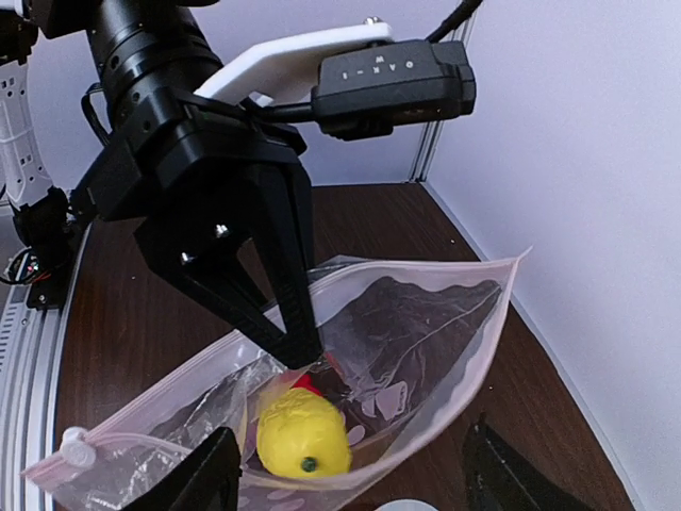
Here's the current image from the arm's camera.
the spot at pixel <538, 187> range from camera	54 cm
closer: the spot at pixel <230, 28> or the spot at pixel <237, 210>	the spot at pixel <237, 210>
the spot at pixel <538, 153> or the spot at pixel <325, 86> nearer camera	the spot at pixel <325, 86>
